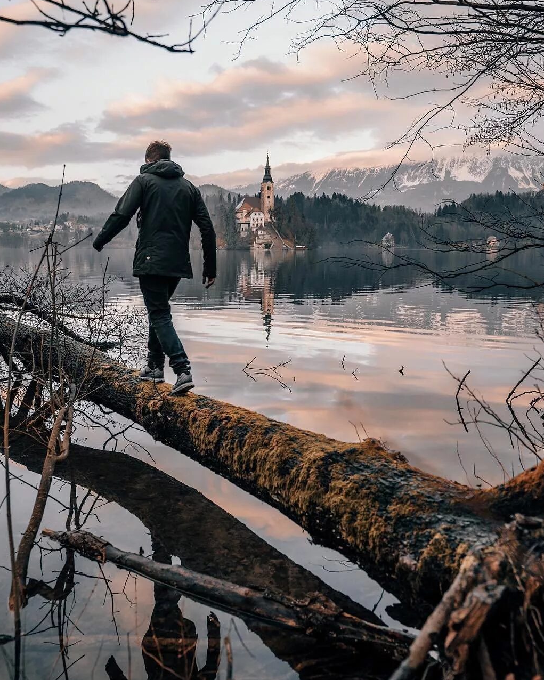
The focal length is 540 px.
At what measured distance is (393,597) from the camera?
145 inches

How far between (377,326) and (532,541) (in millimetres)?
16039

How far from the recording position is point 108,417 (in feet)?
25.7

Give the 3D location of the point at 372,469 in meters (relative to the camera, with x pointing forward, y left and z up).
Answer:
(3.89, -0.72, -0.93)

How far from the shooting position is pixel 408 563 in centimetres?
326

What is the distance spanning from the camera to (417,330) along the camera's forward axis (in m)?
17.4

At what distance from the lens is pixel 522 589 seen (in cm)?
215

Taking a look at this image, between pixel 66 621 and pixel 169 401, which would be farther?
pixel 169 401

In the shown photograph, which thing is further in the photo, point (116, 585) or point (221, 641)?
point (116, 585)

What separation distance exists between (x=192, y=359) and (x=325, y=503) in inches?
340

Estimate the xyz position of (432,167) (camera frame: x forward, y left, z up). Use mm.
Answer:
(4608, -1371, 1470)

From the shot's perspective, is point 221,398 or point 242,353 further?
point 242,353

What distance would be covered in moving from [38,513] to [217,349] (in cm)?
980

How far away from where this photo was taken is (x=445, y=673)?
2.21m

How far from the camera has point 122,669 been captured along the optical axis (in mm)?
2900

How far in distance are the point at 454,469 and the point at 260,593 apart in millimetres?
3564

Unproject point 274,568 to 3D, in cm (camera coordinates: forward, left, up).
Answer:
(405, -2, -171)

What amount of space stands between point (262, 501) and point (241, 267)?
55.9 metres

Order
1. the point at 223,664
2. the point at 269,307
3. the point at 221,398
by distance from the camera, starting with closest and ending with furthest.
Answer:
the point at 223,664 → the point at 221,398 → the point at 269,307

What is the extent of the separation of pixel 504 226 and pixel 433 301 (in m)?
21.4

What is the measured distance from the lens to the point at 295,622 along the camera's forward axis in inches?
118

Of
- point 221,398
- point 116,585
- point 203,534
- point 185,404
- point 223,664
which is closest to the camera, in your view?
point 223,664

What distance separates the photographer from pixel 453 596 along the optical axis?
225cm
